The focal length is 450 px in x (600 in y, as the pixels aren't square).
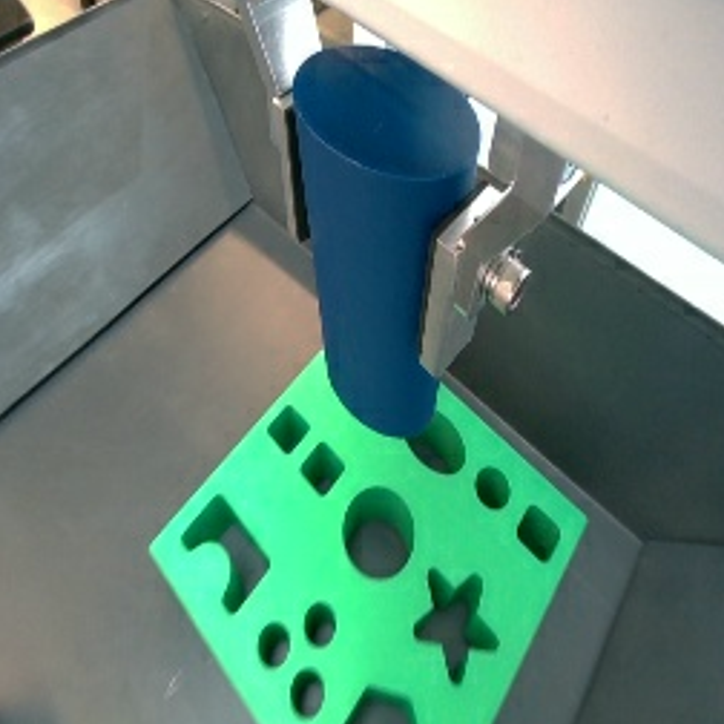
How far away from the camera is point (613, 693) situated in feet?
1.026

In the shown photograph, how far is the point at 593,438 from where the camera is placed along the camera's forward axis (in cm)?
37.5

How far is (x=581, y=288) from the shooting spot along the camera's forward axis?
1.114 feet

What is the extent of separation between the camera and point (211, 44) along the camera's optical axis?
50.3 cm

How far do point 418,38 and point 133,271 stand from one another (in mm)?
482

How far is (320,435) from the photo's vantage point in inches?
14.27

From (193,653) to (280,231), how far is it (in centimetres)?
35.0

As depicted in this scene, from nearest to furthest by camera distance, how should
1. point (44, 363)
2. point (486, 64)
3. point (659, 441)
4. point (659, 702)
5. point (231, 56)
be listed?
point (486, 64) → point (659, 702) → point (659, 441) → point (44, 363) → point (231, 56)

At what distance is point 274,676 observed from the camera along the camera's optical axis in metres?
0.286

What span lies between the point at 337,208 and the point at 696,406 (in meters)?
0.311

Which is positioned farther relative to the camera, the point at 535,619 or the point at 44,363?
the point at 44,363

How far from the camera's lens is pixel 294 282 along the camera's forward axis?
50.1 cm

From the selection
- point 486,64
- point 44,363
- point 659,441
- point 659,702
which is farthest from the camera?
point 44,363

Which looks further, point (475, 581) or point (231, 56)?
point (231, 56)

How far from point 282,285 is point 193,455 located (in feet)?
0.561

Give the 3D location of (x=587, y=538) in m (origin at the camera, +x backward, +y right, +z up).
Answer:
(-0.378, 0.190, -0.112)

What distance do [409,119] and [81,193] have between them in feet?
1.511

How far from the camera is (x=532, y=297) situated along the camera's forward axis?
1.206 feet

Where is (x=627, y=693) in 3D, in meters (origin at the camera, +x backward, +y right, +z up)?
(-0.308, 0.182, -0.171)

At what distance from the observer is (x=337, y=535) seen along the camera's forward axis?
32.7 centimetres

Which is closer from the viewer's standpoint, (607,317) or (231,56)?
(607,317)

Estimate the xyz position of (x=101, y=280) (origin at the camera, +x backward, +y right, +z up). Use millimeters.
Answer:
(-467, -276, 65)

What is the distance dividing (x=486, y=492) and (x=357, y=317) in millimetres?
268
